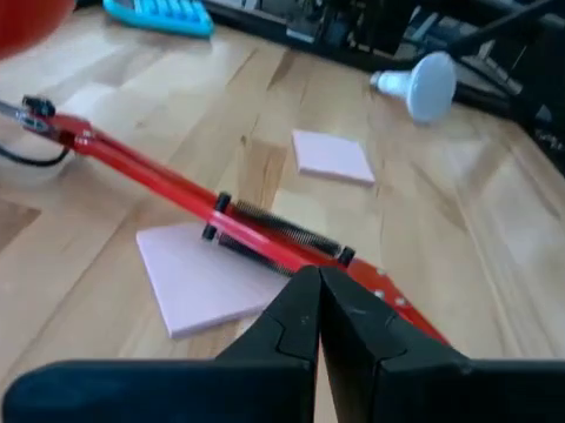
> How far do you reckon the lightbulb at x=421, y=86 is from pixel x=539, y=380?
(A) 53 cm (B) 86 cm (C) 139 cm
A
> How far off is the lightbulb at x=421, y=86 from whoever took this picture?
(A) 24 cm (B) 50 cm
B
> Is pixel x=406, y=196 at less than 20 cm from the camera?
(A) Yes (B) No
B
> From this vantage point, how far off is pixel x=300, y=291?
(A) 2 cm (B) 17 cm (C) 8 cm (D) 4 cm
C
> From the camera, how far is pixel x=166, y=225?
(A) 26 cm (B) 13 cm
A
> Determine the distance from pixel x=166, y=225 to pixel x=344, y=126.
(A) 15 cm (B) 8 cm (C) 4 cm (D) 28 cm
D
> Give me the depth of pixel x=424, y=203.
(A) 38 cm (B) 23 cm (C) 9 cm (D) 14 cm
A
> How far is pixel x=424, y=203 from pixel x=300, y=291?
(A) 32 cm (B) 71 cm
A
